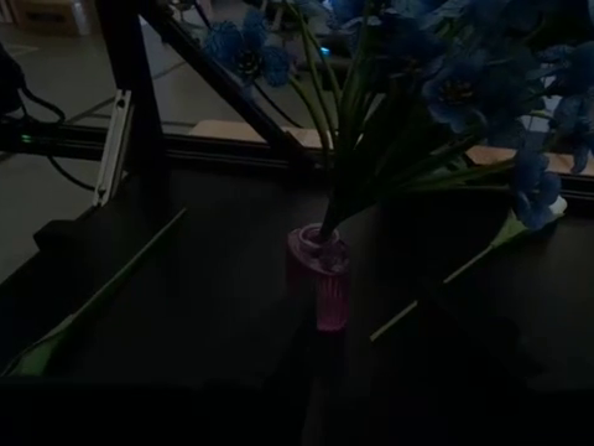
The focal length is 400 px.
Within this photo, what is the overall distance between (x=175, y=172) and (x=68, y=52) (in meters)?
4.596

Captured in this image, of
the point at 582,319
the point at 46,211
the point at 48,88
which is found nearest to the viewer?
the point at 582,319

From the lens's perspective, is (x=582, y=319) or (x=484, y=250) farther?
(x=484, y=250)

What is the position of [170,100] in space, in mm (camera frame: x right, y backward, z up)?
(-941, -3090, 912)

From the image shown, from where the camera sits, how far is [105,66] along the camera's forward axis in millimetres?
3871

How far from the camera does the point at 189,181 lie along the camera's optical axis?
54.6 cm

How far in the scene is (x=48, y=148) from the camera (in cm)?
62.7

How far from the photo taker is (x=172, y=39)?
480mm

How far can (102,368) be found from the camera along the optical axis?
0.315m

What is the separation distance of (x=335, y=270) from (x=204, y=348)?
0.123 meters

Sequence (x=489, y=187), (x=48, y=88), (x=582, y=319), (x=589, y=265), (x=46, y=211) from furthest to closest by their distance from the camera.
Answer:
(x=48, y=88), (x=46, y=211), (x=489, y=187), (x=589, y=265), (x=582, y=319)

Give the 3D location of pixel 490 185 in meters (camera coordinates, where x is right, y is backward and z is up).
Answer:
(0.263, -0.522, 0.051)

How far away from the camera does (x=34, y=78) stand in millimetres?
3520

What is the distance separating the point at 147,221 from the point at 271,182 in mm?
162

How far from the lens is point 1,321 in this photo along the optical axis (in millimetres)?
355

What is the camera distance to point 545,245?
433 millimetres

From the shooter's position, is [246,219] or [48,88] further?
[48,88]

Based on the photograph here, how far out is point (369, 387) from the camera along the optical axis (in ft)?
0.976

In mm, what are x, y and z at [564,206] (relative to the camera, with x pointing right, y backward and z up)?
(327, -460, 20)

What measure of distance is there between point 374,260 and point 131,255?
0.816 feet

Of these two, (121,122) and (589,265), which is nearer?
(589,265)

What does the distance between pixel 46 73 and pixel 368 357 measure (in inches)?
167.26

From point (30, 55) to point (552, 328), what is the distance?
5.061 meters
